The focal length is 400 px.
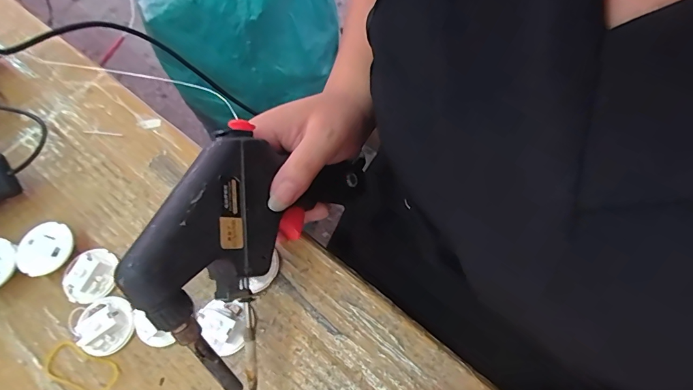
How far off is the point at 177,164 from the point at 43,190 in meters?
0.11

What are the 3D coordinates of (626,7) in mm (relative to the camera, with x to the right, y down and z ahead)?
(102, -69, 145)

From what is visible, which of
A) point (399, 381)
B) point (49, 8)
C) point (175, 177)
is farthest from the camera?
point (49, 8)

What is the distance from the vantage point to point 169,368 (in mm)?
274

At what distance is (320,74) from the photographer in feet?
2.61

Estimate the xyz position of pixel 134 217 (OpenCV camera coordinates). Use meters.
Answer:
(-0.163, 0.018, 0.324)

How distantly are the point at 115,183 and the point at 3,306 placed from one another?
11.2 centimetres

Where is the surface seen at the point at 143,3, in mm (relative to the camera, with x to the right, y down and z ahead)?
(-340, -321, 717)

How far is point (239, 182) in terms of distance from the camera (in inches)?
9.07

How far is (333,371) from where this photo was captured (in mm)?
261

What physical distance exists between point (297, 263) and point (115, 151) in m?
0.19

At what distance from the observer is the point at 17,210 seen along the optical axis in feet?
1.09

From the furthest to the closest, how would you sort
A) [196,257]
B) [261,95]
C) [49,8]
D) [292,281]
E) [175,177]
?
[49,8] → [261,95] → [175,177] → [292,281] → [196,257]

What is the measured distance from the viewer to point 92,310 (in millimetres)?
285

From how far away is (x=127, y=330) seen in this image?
284 mm

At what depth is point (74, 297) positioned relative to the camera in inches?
11.42

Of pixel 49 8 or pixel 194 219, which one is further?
pixel 49 8

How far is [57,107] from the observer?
372 millimetres

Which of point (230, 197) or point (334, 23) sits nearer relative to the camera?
point (230, 197)

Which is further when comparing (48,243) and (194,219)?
(48,243)

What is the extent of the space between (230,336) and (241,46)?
54.4 cm

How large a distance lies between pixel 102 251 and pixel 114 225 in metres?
0.02
